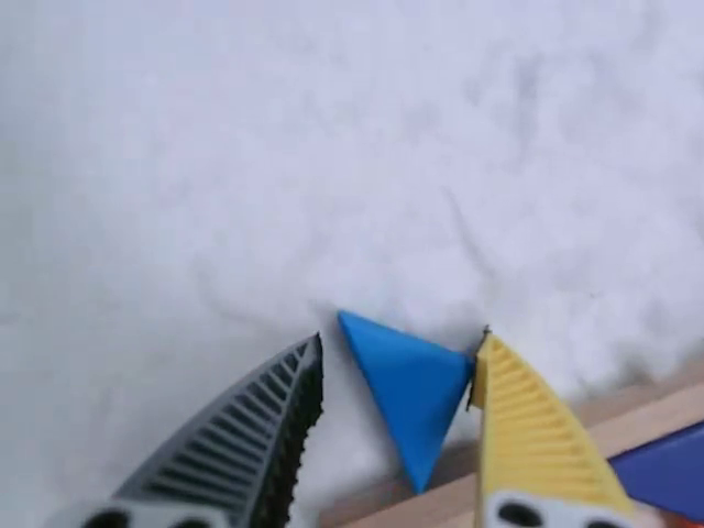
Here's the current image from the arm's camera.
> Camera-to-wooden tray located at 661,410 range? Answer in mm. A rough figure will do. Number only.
114
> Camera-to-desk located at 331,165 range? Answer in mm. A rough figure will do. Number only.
113
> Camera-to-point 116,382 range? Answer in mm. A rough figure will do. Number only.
123
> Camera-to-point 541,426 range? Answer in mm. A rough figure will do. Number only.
93
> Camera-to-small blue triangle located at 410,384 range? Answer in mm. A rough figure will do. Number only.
111
